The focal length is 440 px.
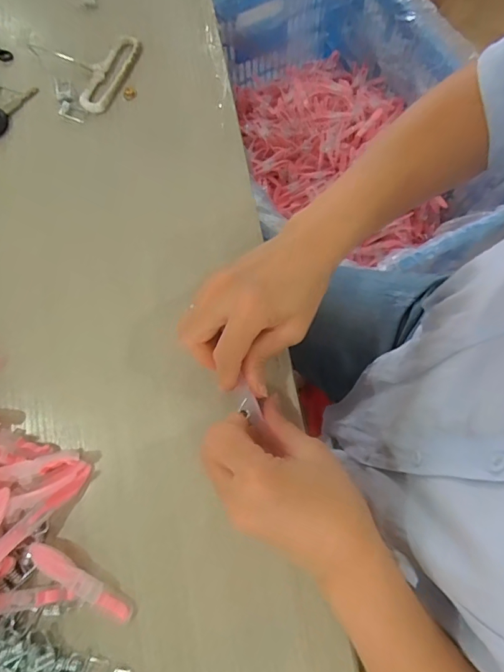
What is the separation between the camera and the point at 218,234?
0.35m

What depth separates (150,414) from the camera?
12.85 inches

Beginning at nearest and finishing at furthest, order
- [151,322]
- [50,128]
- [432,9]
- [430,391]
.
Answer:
[430,391] → [151,322] → [50,128] → [432,9]

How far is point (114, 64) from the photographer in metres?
0.40

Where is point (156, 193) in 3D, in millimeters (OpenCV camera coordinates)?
(-80, -120, 368)

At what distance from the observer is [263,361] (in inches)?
11.68

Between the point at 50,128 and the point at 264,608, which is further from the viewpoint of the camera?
the point at 50,128

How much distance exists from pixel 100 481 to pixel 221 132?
0.982 feet

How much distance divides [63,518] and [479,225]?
2.360ft

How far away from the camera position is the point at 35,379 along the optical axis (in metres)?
0.34

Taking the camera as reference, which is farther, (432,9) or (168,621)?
(432,9)

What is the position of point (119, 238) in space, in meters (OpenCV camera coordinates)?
(-0.110, -0.081, 0.362)

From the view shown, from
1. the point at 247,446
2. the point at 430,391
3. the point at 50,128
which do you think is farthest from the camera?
the point at 50,128

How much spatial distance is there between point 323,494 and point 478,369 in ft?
0.36

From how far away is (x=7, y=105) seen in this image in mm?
396

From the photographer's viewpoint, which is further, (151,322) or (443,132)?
(151,322)

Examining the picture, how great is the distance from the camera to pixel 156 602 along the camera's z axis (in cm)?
29.6

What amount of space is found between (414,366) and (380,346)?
15.1 centimetres

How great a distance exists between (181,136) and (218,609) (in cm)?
37.1

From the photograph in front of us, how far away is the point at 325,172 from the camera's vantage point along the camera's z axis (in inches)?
34.74

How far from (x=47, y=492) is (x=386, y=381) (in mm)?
291

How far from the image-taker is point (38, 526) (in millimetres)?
298

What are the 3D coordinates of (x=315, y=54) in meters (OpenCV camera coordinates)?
(0.152, -0.667, 1.040)
